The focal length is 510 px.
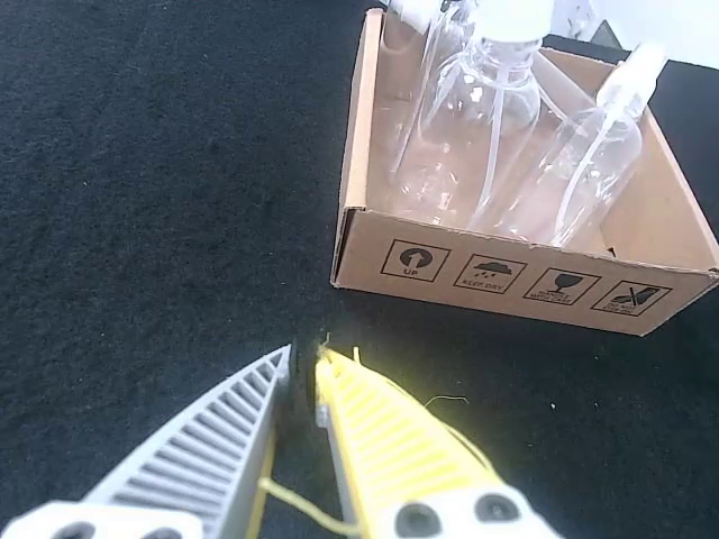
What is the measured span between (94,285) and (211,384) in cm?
6.6

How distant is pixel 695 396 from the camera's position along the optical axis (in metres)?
0.23

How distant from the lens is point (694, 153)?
0.34 meters

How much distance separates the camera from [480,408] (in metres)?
0.21

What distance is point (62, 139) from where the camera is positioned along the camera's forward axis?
0.820 ft

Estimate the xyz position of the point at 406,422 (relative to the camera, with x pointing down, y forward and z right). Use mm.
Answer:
(30, 96, 11)

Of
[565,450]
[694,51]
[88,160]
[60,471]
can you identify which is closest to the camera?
[60,471]

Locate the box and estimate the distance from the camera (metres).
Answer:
(506, 268), 0.206 metres

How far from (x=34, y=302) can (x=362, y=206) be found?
13.4 cm

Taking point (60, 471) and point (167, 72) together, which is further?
point (167, 72)

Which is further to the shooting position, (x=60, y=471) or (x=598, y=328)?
(x=598, y=328)

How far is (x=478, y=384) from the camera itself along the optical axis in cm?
21.4

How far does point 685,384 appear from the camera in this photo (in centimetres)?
23.2

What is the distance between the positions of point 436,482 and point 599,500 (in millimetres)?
151

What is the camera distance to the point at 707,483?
0.678 ft

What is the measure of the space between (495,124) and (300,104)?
143mm

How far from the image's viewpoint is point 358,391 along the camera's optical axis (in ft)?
0.36

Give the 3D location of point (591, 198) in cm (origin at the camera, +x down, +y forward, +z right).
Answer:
(-3.2, 25.5, 12.1)
